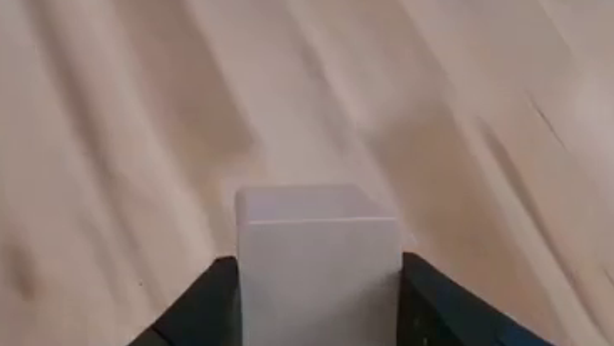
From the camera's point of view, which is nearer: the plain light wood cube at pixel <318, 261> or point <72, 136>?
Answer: plain light wood cube at pixel <318, 261>
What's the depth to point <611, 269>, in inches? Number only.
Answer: 9
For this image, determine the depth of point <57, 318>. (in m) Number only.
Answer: 0.27
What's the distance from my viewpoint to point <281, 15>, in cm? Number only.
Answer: 26
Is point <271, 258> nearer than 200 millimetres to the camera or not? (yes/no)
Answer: Yes
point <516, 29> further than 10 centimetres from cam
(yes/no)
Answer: Yes
